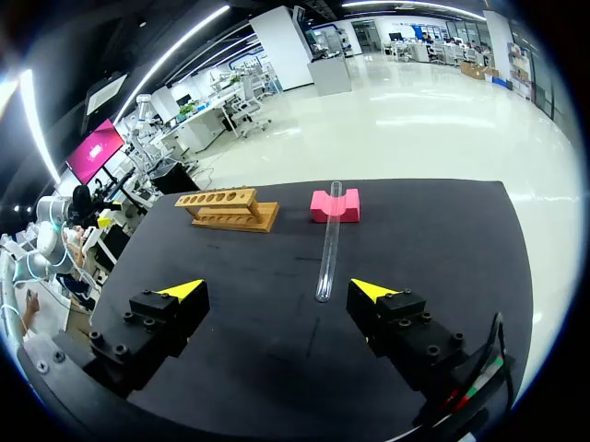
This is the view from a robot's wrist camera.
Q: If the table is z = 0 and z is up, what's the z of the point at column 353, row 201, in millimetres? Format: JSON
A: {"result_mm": 37}
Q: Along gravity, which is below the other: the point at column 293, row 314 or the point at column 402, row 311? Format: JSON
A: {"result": "point at column 293, row 314"}
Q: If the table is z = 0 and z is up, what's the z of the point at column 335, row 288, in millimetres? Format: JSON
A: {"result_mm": 0}
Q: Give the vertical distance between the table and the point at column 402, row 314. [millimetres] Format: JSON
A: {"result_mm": 175}
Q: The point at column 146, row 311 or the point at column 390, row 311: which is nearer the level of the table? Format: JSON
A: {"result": "point at column 390, row 311"}
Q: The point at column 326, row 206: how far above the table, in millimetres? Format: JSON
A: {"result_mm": 30}
